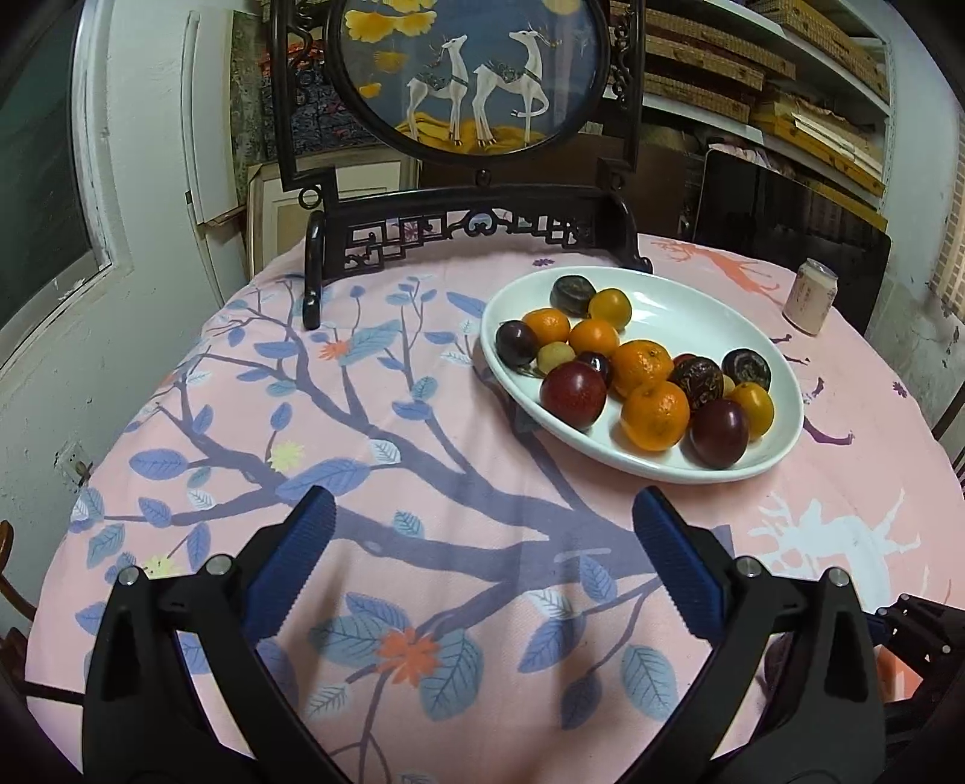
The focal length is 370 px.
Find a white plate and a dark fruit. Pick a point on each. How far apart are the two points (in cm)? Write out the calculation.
White plate: pixel (678, 316), depth ≈ 31.8 cm
Dark fruit: pixel (574, 390), depth ≈ 19.1 cm
Offset across the image ≈ 15.6 cm
Depth offset = 31.8 - 19.1 = 12.7 cm
Distance = sqrt(offset across the image^2 + depth offset^2) = sqrt(15.6^2 + 12.7^2) = 20.1 cm
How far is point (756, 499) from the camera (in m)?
0.178
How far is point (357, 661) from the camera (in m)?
0.118
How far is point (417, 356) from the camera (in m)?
0.276
